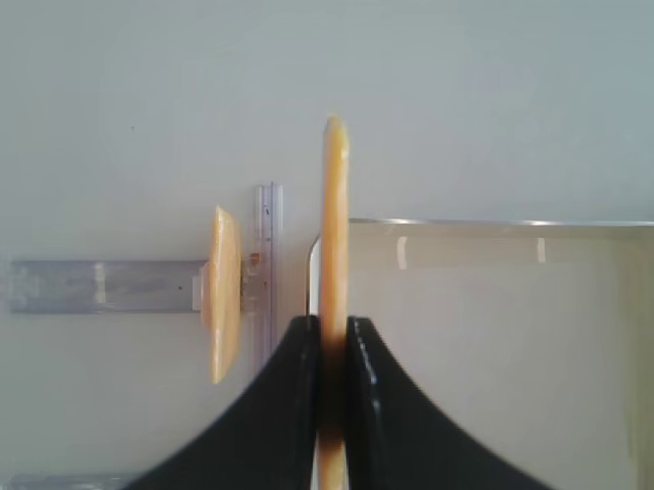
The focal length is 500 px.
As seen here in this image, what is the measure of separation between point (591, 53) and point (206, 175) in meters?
0.28

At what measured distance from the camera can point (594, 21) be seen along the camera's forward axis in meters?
0.36

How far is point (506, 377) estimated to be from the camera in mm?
348

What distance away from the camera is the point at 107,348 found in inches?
12.96

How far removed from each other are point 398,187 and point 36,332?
256mm

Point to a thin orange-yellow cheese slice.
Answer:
[334,204]

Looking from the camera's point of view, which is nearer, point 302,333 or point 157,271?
point 302,333

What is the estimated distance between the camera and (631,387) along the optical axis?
35.2 centimetres

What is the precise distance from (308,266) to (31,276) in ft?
0.59

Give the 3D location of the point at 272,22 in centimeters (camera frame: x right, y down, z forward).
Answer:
(-3.8, -13.8, 34.7)

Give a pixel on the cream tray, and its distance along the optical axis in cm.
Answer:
[491, 307], 34.9 cm

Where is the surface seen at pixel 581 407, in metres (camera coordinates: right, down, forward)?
(0.176, 0.128, 0.350)

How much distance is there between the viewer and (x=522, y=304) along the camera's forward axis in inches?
13.80

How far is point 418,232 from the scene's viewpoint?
34.7 centimetres

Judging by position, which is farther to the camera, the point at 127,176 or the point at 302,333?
the point at 127,176

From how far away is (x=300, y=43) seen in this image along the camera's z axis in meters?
0.35

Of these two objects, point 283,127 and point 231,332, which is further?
point 283,127

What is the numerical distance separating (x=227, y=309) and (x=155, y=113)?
15.4cm

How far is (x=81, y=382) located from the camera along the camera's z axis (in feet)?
1.07
